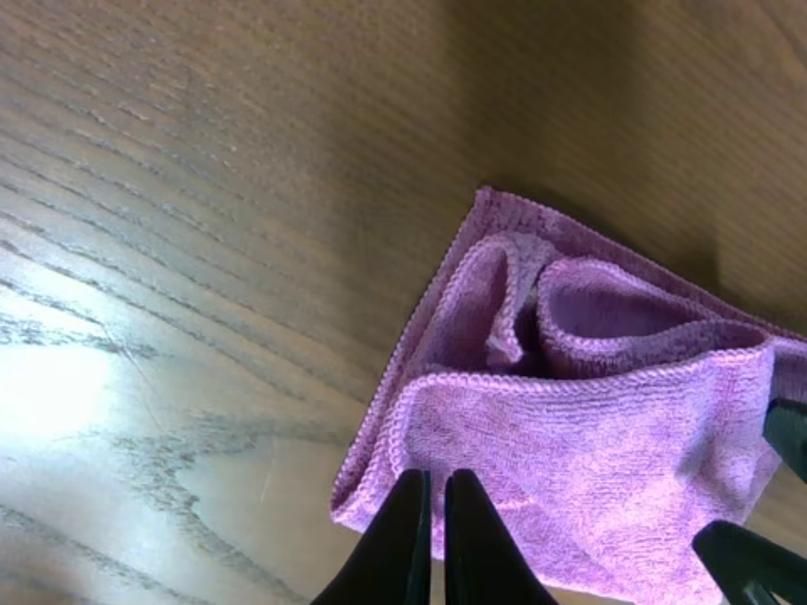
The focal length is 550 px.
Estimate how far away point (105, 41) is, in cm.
14.6
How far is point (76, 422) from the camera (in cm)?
16.3
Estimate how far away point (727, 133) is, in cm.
20.6
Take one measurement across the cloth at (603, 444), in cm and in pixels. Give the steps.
True size ≈ 13.8 cm
Opposite edges: (399, 342), (745, 516)
Apparent size = √((745 - 399)² + (516 - 342)²) = 387 px
